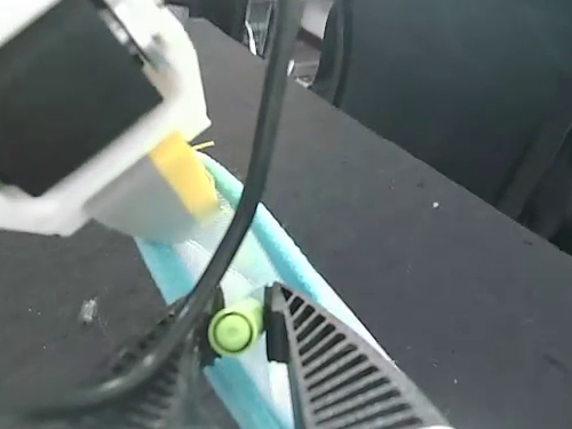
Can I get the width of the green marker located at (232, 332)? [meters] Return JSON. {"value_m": 0.014}
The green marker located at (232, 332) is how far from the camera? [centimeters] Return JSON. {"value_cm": 12.2}
